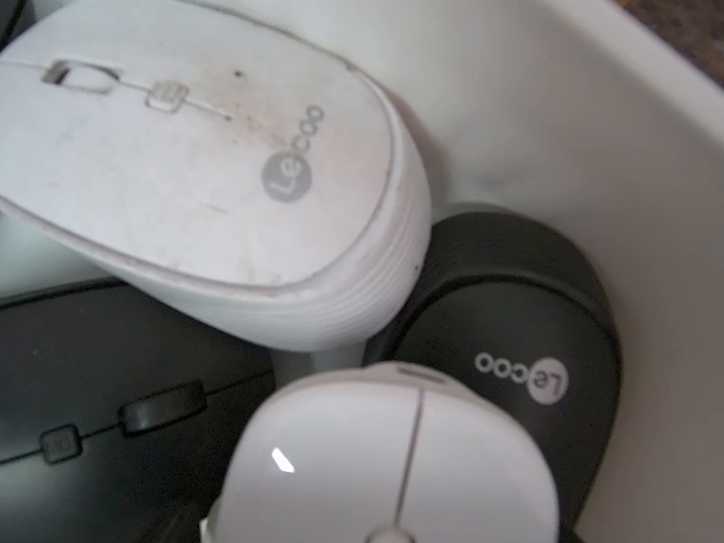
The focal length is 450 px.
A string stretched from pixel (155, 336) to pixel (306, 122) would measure 0.053 m.
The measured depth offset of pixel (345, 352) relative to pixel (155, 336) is 0.021 m.
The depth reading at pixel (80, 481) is 0.090 m.
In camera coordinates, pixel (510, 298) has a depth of 0.098 m.
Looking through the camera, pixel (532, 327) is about 0.098 m away.
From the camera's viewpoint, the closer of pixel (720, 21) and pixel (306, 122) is pixel (306, 122).
